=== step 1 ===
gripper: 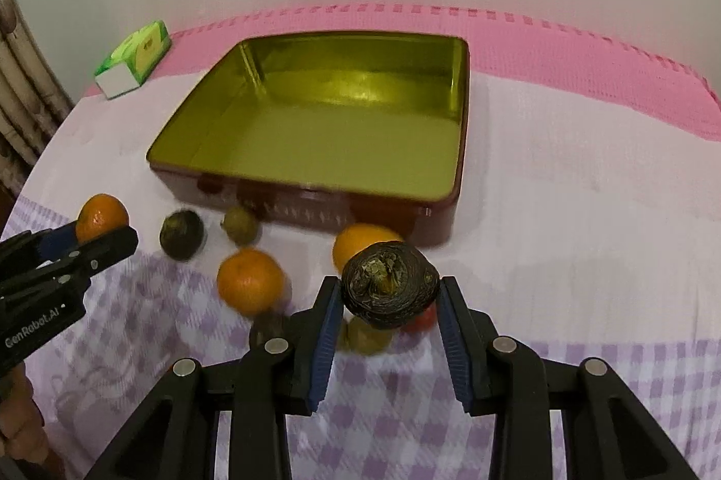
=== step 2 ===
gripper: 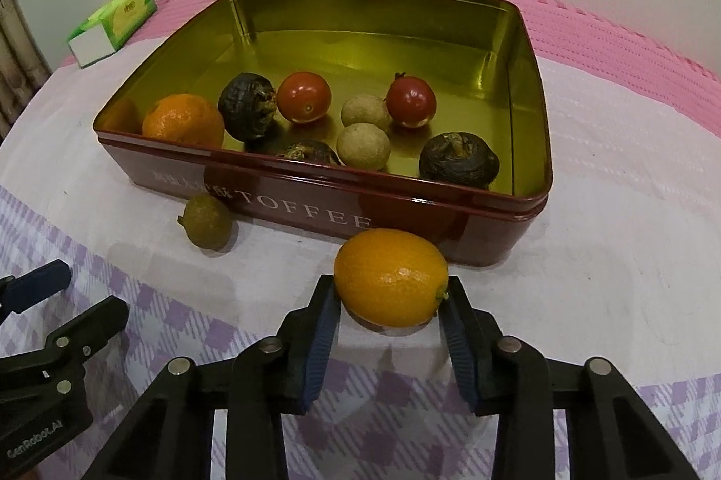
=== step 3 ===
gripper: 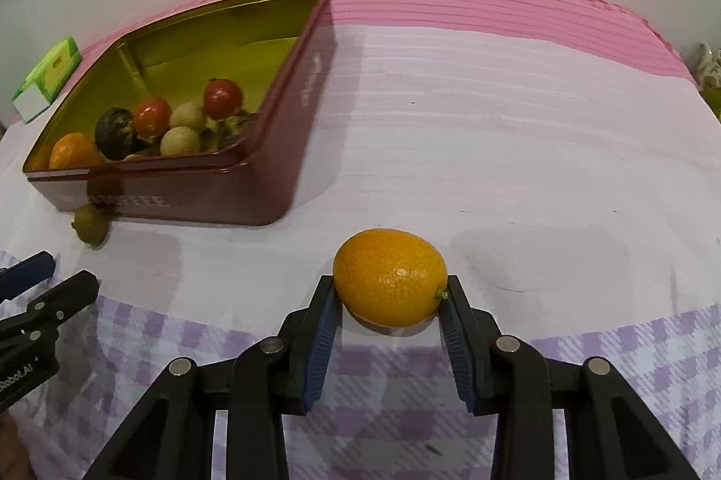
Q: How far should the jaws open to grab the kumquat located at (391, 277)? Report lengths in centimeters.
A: 4.0cm
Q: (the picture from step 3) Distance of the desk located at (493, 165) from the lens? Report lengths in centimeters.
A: 15.9cm
